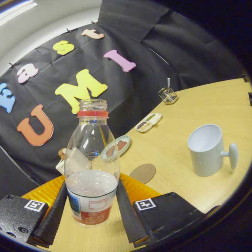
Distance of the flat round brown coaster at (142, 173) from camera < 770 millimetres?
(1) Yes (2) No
(1)
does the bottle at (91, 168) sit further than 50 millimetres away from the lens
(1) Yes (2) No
(1)
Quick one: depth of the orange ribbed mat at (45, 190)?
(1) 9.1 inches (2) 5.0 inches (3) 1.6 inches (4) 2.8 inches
(4)
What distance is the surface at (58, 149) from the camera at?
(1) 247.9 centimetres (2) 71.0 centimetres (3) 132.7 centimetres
(2)
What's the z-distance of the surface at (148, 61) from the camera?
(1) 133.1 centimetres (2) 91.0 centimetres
(2)
